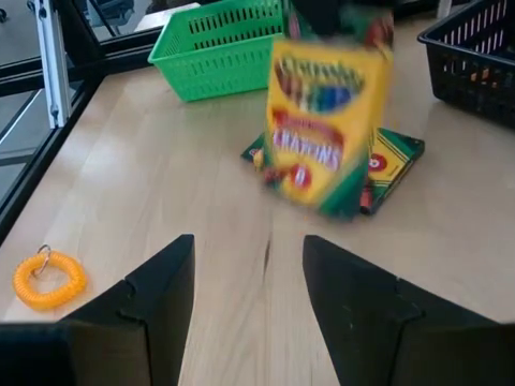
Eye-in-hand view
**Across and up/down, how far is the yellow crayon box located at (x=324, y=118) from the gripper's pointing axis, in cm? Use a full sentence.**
The sideways and vertical offset from the gripper's axis to the yellow crayon box located at (x=324, y=118) is 4.9 cm to the right and 2.4 cm up.

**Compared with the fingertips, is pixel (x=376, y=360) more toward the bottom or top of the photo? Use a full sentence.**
Pixel (x=376, y=360) is closer to the bottom edge than the fingertips.

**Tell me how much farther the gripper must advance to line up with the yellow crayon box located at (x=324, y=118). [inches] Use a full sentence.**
The remaining forward travel before the fingers are even with the yellow crayon box located at (x=324, y=118) is 4.2 in.

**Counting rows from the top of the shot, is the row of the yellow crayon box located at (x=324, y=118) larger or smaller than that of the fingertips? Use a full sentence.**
The row number is smaller for the yellow crayon box located at (x=324, y=118).

